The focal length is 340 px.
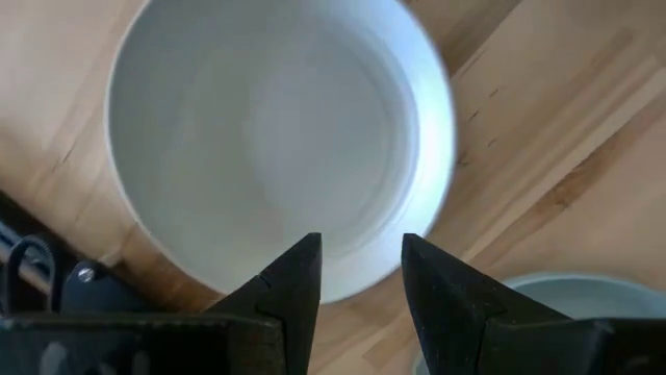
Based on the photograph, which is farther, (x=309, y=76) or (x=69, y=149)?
(x=69, y=149)

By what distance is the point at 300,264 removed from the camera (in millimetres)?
80

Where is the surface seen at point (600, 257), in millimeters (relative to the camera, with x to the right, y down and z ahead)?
(163, 41, 205)

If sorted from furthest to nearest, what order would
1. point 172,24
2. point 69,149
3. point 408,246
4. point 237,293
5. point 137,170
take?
point 69,149
point 137,170
point 172,24
point 408,246
point 237,293

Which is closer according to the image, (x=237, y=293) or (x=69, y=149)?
(x=237, y=293)

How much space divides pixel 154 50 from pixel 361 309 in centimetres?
20.5

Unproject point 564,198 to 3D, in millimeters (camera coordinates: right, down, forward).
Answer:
(136, 5, 198)

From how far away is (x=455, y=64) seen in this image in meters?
0.19

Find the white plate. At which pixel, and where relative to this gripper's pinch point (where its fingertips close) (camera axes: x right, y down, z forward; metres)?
(270,135), offset (-0.050, -0.053, 0.099)

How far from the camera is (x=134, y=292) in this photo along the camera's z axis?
236 mm

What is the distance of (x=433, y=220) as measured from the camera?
0.18 metres

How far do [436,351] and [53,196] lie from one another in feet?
0.92

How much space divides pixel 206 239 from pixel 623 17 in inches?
10.36

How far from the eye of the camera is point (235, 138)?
212 mm

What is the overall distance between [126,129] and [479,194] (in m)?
0.21

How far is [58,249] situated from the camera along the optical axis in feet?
0.78

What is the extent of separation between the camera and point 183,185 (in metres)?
0.22

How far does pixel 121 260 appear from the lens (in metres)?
0.25
